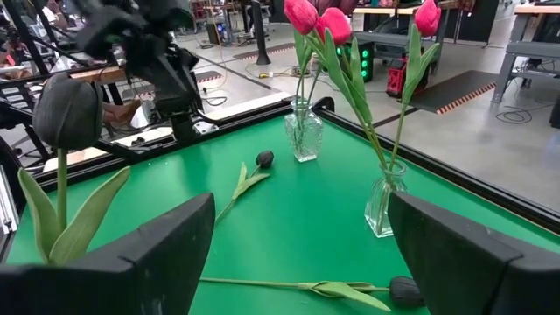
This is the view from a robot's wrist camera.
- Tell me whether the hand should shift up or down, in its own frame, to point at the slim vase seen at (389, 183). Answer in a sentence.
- The gripper should go down.
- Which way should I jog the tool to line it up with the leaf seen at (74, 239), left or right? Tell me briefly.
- Easy: left.
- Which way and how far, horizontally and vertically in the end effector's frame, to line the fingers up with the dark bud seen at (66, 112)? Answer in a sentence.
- It's 0.135 metres to the left and 0.022 metres up.
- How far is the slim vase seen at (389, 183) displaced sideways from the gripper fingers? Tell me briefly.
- Just about 0.149 metres to the right.
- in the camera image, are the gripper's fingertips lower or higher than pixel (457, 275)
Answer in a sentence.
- The gripper's fingertips are higher in the camera image.
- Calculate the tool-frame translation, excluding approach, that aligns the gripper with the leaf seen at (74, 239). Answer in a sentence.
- Aligning the claw with the leaf seen at (74, 239) in gripper coordinates takes 0.141 metres to the left and 0.057 metres down.
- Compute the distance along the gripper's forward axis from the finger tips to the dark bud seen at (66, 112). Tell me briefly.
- Around 0.068 metres forward.
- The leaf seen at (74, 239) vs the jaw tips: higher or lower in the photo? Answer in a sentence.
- In the photo, the leaf seen at (74, 239) appears lower than the jaw tips.
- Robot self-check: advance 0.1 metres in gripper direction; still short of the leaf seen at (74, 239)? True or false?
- false
